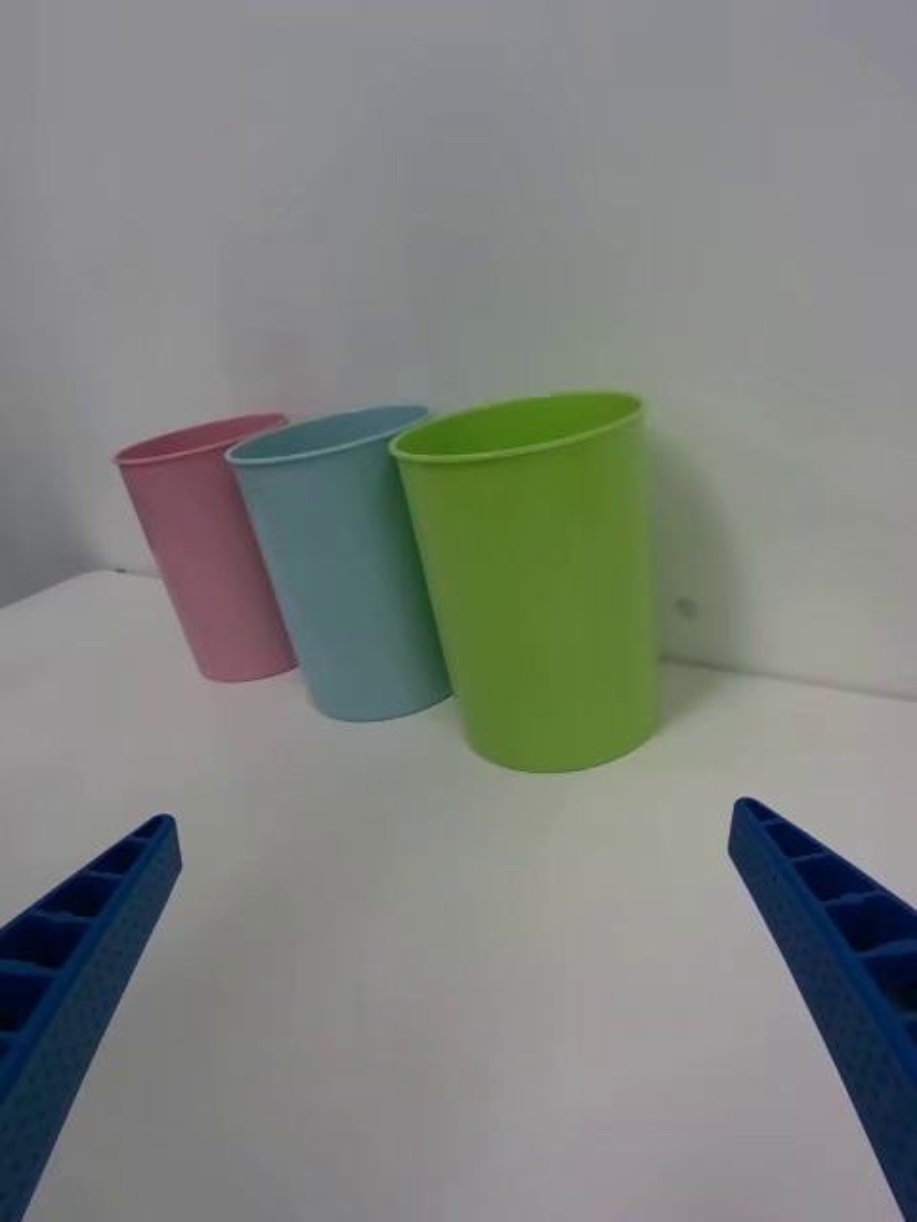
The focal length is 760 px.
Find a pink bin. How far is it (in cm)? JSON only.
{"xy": [190, 506], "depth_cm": 63.9}
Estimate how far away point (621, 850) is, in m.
0.432
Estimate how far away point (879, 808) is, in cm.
41.9
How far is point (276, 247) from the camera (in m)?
0.665
